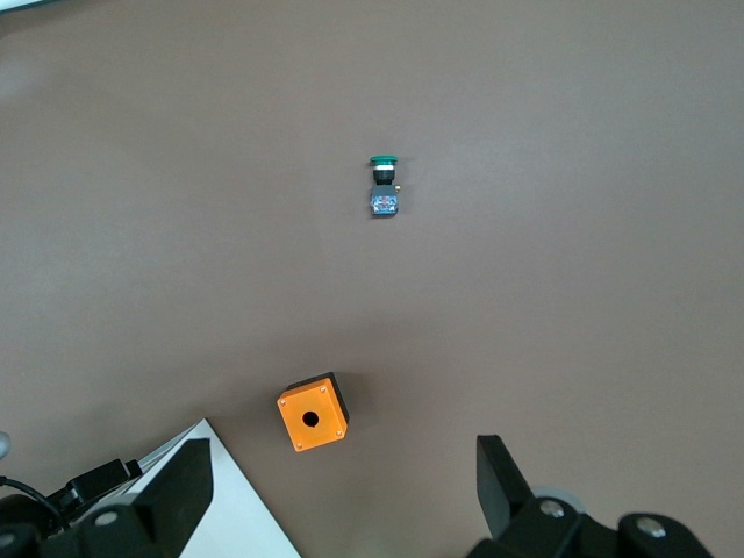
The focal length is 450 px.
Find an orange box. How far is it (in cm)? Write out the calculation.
Pixel: (310, 406)
Opposite edges: (303, 382), (324, 443)
Size in pixels = sqrt((324 - 303)**2 + (443 - 382)**2) = 65 px
Actual size ~ 8.8 cm
Distance = focal length * actual size / size in pixels = 450 * 8.8 / 65 = 60.9 cm
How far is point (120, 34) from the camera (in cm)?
63.6
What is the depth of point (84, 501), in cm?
50.3
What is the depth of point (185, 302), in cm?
67.2
